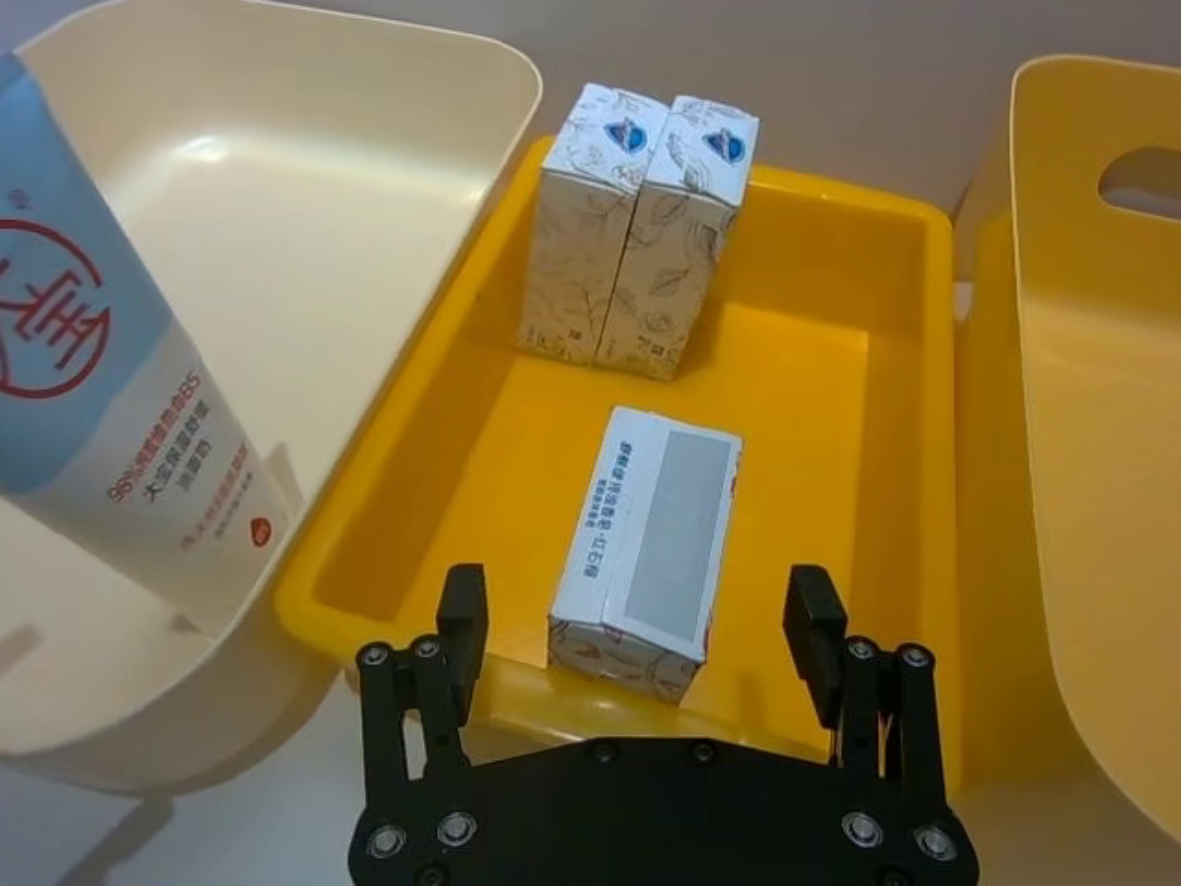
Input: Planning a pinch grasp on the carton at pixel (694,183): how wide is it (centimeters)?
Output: 3.3 centimeters
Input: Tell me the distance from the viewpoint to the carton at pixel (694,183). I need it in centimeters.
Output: 24.8 centimeters
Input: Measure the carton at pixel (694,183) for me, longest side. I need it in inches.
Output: 4.3 inches
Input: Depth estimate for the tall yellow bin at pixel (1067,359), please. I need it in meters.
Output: 0.350 meters
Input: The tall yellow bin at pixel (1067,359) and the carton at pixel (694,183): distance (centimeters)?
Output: 22.6 centimeters
